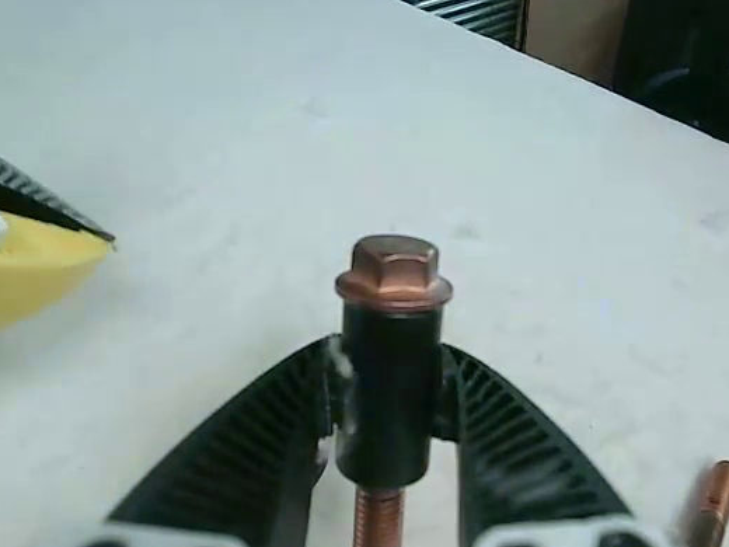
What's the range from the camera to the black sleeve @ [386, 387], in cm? 11.7 cm.
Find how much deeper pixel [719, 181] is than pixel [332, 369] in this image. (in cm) 25.0 cm.
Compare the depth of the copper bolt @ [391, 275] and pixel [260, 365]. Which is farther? Pixel [260, 365].
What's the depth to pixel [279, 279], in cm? 29.0 cm.
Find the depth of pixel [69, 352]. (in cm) 25.6 cm.
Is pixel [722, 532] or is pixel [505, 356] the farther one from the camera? Pixel [505, 356].
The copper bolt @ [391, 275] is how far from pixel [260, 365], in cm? 15.4 cm.
